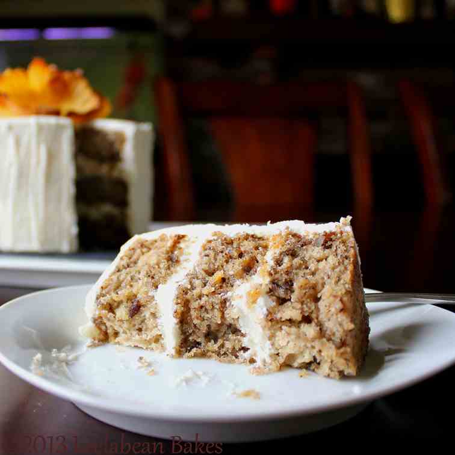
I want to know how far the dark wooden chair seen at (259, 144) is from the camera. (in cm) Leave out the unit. 186
